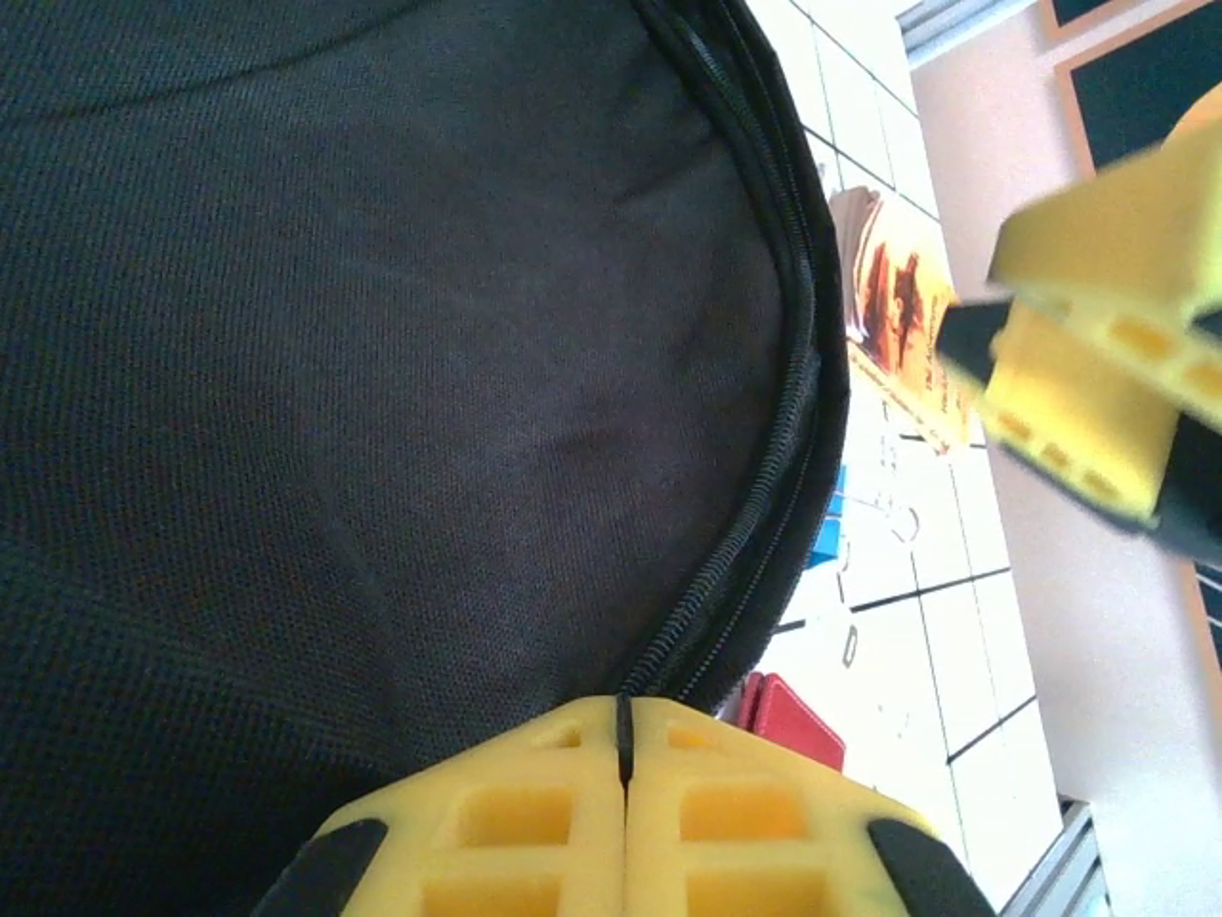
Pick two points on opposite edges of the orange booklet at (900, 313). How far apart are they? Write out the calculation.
Actual size ≈ 14.7 cm
Opposite edges: (885, 195), (915, 424)
Size in the image = √((915 − 885)² + (424 − 195)²) = 231 px
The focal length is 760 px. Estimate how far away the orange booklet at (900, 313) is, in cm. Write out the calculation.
Distance from the camera = focal length × actual size / size in the image = 760 × 14.7 / 231 = 48.4 cm
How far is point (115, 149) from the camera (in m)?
0.14
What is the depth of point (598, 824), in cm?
6.5
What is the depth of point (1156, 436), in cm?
17.5
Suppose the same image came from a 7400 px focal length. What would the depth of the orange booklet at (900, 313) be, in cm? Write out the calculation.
Distance from the camera = focal length × actual size / size in the image = 7400 × 14.7 / 231 = 470.9 cm
